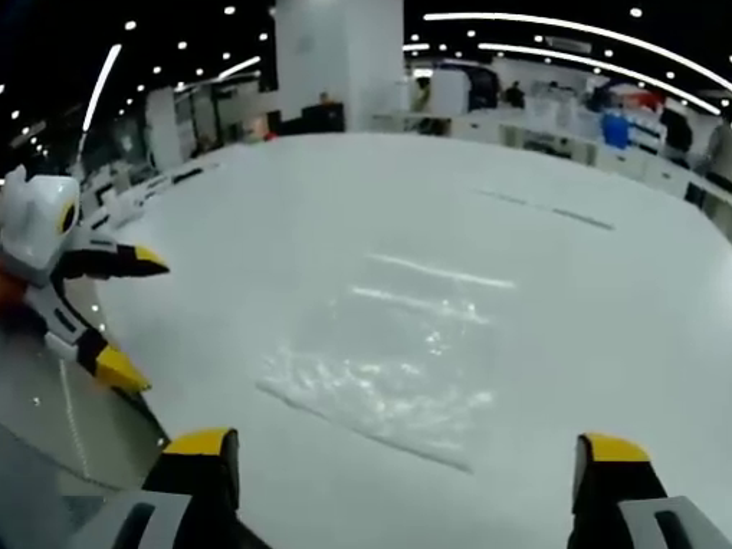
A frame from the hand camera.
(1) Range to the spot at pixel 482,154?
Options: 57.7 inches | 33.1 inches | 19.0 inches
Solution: 33.1 inches
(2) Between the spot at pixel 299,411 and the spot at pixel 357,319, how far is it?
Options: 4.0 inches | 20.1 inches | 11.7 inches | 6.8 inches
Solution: 4.0 inches
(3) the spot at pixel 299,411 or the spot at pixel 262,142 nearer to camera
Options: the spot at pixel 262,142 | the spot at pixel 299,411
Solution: the spot at pixel 299,411
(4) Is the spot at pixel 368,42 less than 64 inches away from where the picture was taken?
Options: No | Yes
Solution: No
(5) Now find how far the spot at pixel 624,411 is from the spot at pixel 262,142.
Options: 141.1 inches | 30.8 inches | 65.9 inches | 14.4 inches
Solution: 65.9 inches
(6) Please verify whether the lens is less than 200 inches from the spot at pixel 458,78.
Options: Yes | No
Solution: Yes
